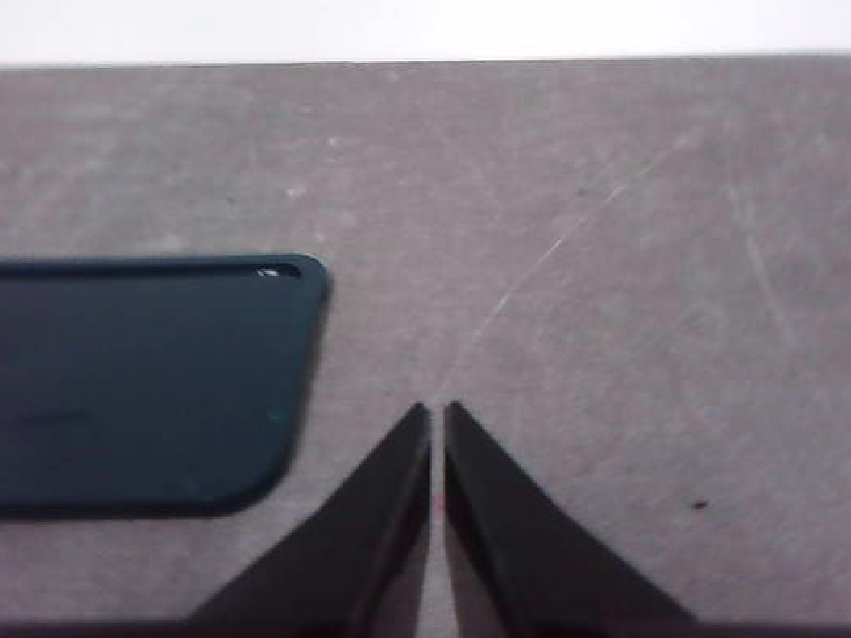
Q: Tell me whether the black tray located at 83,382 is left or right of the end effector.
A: left
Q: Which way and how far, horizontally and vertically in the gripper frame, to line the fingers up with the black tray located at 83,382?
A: left: 15.2 cm and down: 9.6 cm
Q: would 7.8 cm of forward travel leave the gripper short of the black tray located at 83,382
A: yes
